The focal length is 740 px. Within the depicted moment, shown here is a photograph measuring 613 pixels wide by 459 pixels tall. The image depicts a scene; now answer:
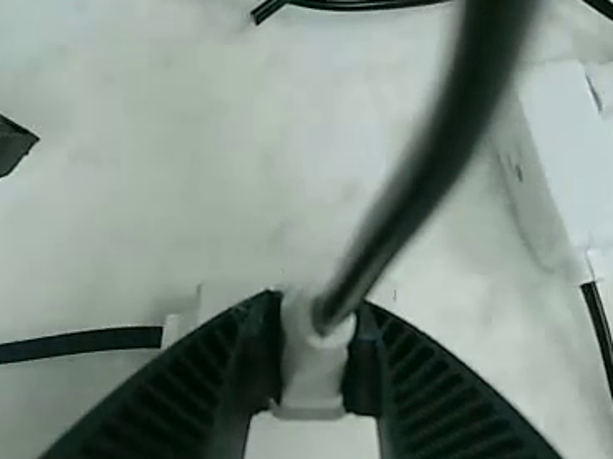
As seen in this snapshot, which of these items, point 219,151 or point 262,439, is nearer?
point 262,439

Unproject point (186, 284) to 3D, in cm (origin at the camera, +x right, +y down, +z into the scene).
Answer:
(-3.1, 1.4, 19.6)

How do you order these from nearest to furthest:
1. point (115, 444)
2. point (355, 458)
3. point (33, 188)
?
point (115, 444), point (355, 458), point (33, 188)

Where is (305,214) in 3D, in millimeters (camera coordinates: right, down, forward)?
(0, -4, 203)

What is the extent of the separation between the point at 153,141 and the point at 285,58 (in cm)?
4.7

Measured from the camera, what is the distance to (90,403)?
0.605 ft

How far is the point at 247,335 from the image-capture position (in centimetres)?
12.1

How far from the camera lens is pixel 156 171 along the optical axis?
209mm

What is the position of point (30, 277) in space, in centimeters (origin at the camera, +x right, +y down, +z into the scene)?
(-7.1, 1.2, 19.7)

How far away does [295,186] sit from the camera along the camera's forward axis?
0.678ft

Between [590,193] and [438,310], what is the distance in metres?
0.048

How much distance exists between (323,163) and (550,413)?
88 millimetres

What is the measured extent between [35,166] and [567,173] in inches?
5.55

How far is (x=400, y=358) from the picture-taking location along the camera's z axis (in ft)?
0.380

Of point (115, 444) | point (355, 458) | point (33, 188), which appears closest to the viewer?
point (115, 444)

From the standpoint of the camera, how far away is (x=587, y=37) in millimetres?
226

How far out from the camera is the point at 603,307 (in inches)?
7.57

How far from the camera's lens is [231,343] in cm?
12.0

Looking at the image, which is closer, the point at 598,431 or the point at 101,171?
the point at 598,431

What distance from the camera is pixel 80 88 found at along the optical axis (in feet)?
0.720

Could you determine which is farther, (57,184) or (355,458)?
(57,184)
